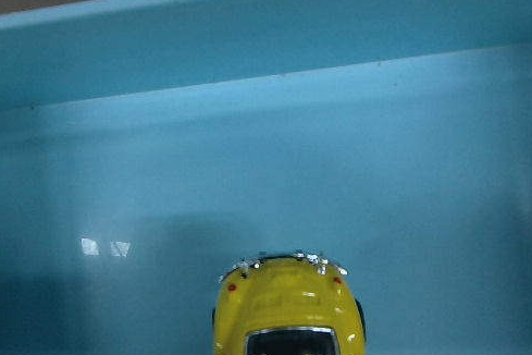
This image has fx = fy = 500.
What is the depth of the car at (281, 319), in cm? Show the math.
True size ~ 4.4 cm
Edge pixels: (212, 319), (363, 319)
Size in pixels = 363 - 212 = 151 px
Distance = focal length * true size / size in pixels = 500 * 4.4 / 151 = 14.6 cm
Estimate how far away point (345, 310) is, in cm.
14.2
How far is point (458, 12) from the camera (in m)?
0.176
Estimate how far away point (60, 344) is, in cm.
24.7
